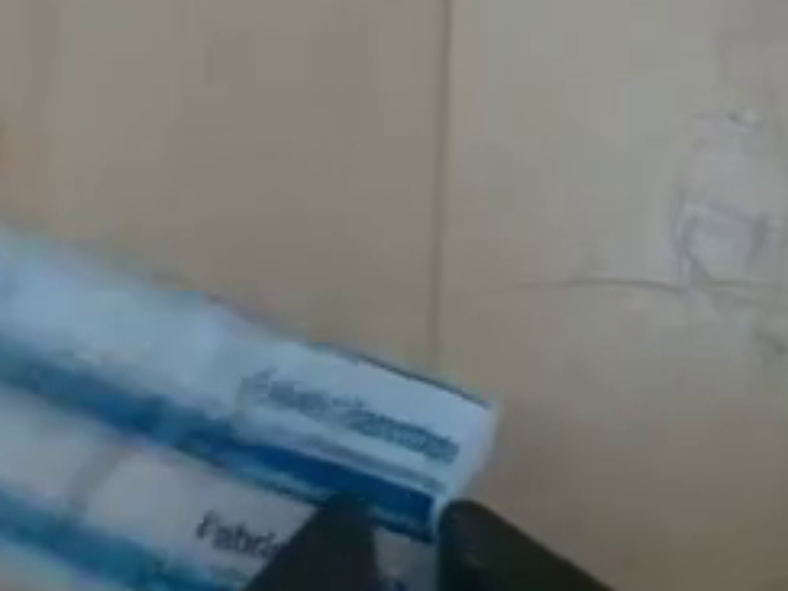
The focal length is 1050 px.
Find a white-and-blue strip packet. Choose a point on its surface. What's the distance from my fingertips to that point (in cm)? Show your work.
Where the fingertips would meet: at (409, 540), depth ~ 10.9 cm
White-and-blue strip packet: at (50, 434), depth ~ 11.1 cm
Forward = object depth - fingertip depth = 11.1 - 10.9 = 0.2 cm
Right of the fingertips ~ -3.8 cm
Down from the fingertips ~ -1.1 cm
Straight-line distance = sqrt(forward**2 + right**2 + down**2) = sqrt(0.2**2 + (-3.8)**2 + (-1.1)**2) = 4.0 cm
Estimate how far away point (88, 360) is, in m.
0.11
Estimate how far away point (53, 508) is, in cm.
11.1
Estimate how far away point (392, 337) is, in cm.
10.9
